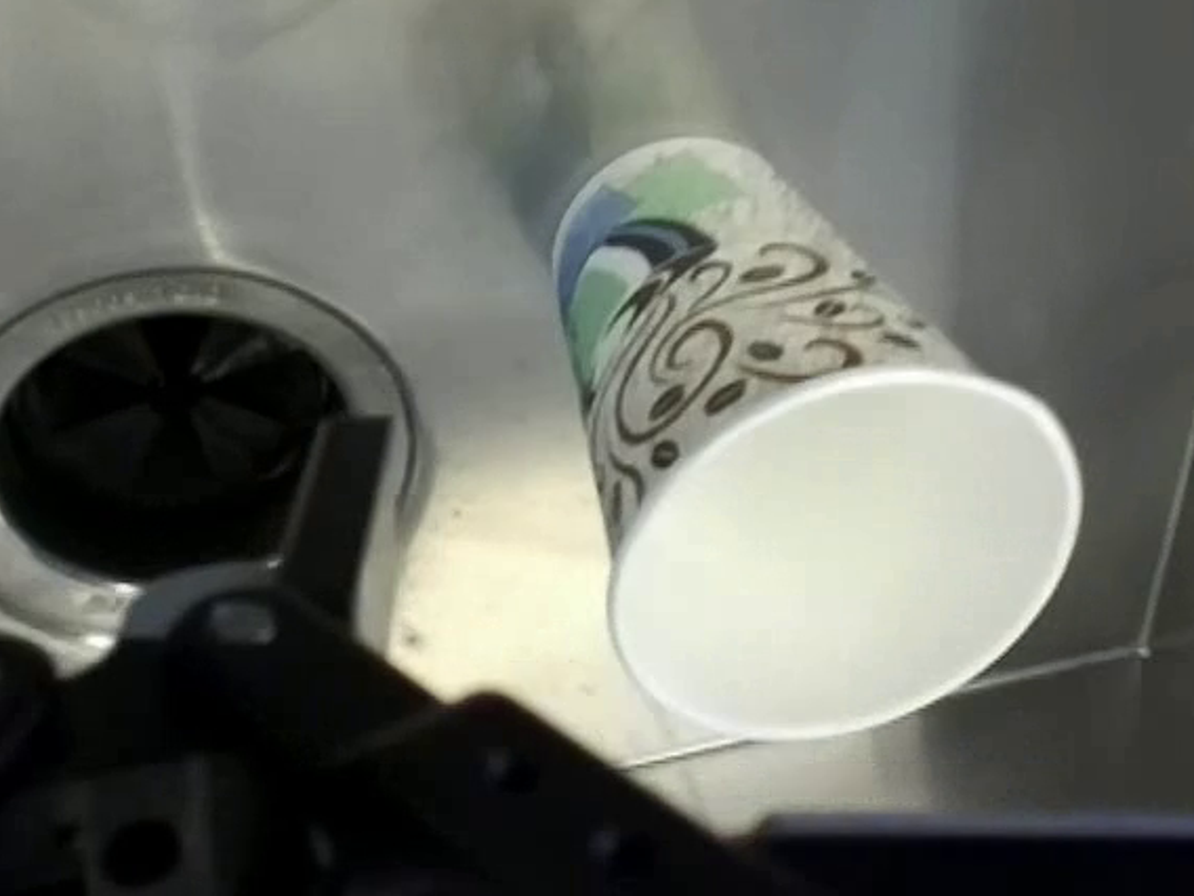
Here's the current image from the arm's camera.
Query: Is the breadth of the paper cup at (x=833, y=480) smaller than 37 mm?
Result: No
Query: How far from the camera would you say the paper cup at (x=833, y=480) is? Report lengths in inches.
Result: 10.5 in
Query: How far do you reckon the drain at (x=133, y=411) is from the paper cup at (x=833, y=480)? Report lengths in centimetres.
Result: 20.5 cm
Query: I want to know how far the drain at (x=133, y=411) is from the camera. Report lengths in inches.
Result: 15.9 in
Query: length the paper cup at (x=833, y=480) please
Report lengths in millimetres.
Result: 113 mm
